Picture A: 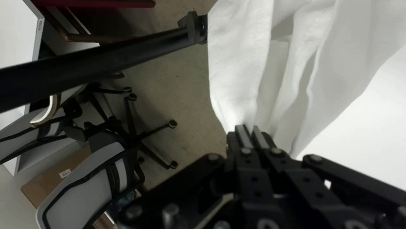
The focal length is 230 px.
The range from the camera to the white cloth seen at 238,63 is 17.6 cm.
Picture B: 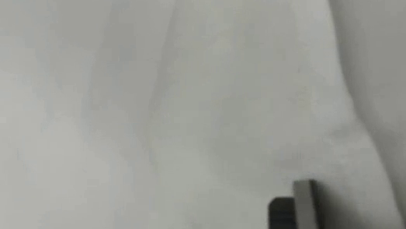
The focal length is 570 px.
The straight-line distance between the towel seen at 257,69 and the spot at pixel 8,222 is 16.5 cm.
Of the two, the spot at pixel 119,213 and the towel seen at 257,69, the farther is the spot at pixel 119,213.
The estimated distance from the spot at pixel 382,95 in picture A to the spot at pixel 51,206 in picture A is 126.5 cm.
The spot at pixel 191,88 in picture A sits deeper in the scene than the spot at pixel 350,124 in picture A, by 103.3 cm.
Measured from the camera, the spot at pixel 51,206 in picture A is 104.4 cm away.
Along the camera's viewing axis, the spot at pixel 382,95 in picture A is 45.1 cm out.
